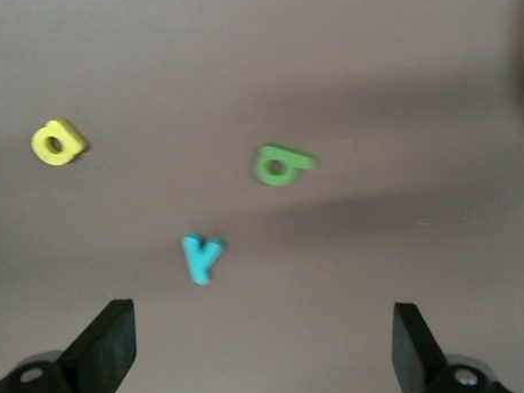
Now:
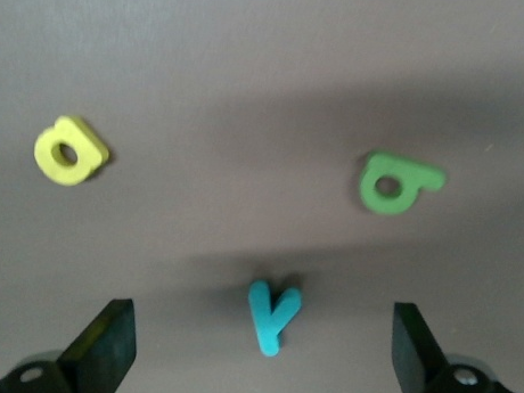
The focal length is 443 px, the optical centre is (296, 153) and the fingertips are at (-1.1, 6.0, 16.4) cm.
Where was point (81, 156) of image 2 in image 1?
[65, 146]
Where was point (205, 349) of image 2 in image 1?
[155, 280]
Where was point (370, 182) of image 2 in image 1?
[264, 165]
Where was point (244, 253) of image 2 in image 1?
[180, 213]
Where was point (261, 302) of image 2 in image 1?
[193, 246]
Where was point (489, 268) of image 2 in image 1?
[349, 223]
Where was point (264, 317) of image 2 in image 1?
[195, 257]
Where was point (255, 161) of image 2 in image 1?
[187, 149]
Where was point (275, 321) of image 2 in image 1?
[203, 260]
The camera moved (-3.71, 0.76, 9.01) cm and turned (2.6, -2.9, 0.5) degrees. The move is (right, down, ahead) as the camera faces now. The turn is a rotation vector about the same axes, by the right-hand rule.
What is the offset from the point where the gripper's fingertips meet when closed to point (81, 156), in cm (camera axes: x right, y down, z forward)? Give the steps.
In image 1: (65, 146)
Lens distortion: small, but the shift is too small to rely on once the turn is undone
Depth by eye ≈ 18.2 cm
Right of the camera = (x − centre x) × depth / focal length = (81 − 296) × 18.2 / 443 = -8.8 cm
Down from the camera = (y − centre y) × depth / focal length = (156 − 153) × 18.2 / 443 = 0.1 cm
From the fingertips = (right, down, depth) − fingertips = (-8.8, 0.1, 18.2) − (-1.1, 6.0, 16.4) = (-7.7, -5.9, 1.8) cm
Is that point where the fingertips would close? no
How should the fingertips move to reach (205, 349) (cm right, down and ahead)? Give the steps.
In image 1: (155, 280)
Lens distortion: small
Corrected for the turn = (155, 280) rotated by (-2.6, 2.9, -0.5) degrees = (179, 301)
Parallax in y = 301 − 349 = -48 px
Pixels from centre = 301 − 153 = 148 px
Depth = (focal length × move down − pixels from centre × move ahead) / parallax = (443 × 0.76 − 148 × 9.01) / (-48) = (336.68 − 1333.48) / (-48) = -996.8 / (-48) = 20.8 cm
Right of the camera = (x − centre x) × depth / focal length = (205 − 296) × 20.8 / 443 = -4.3 cm
Down from the camera = (y − centre y) × depth / focal length = (349 − 153) × 20.8 / 443 = 9.2 cm
From the fingertips = (right, down, depth) − fingertips = (-4.3, 9.2, 20.8) − (-1.1, 6.0, 16.4) = (-3.2, 3.2, 4.4) cm
Is that point where the fingertips would close? no
